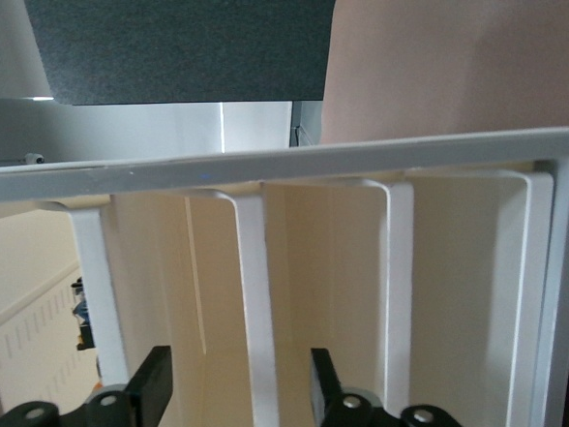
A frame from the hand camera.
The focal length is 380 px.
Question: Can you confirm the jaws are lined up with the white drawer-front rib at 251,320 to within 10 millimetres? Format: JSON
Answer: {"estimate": false}

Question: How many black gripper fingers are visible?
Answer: two

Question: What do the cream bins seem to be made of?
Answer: plastic

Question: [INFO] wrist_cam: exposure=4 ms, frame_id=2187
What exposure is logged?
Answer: 4 ms

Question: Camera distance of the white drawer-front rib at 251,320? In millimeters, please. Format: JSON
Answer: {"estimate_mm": 169}

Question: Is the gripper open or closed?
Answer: open

